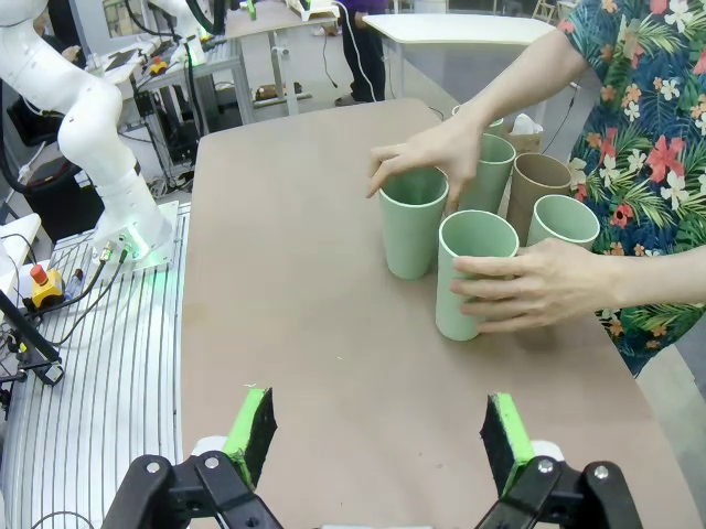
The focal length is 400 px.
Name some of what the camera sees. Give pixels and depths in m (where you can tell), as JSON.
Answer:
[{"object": "mint cups", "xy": [455, 300]}, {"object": "brown cup", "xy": [537, 187], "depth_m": 0.473}]

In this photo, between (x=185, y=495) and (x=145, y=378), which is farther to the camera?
(x=145, y=378)

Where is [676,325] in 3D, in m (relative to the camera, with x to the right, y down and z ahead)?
(0.513, 0.075, 0.477)

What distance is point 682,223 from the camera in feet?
1.304

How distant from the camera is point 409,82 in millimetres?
3423

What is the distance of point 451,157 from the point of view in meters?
0.467

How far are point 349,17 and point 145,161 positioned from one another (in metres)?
1.660

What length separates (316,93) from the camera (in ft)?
9.907

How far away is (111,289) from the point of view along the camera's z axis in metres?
0.813

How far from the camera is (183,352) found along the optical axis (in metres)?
0.527

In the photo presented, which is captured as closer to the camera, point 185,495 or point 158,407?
point 185,495

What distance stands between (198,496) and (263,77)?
3926mm

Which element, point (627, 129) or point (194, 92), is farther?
point (194, 92)

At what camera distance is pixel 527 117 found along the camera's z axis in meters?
2.263

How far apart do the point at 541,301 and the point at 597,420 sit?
206mm

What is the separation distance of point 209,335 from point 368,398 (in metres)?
0.250

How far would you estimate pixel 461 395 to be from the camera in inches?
18.13

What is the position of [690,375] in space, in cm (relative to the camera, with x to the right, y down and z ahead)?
(157.4, 45.3, 133.1)
